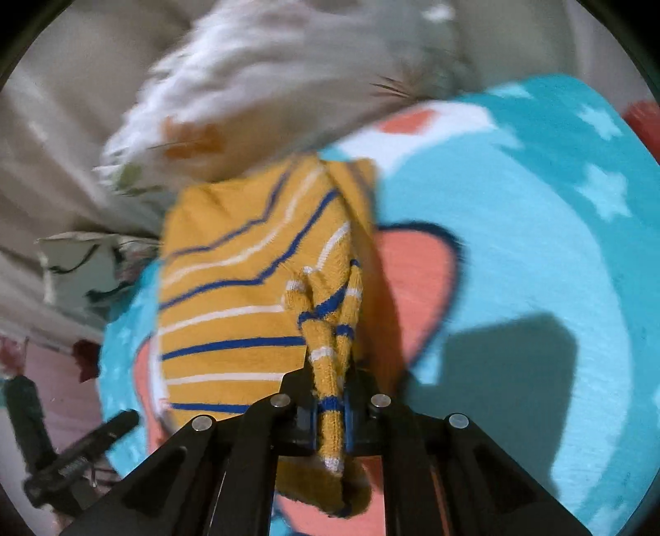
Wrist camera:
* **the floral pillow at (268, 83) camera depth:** 173 mm.
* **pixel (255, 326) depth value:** 136 mm.
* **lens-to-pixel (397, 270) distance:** 173 mm.
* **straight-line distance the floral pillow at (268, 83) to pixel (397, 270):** 201 mm.
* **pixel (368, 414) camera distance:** 72 mm.
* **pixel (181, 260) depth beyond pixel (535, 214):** 57 mm.
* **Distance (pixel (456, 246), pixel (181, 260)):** 208 mm.
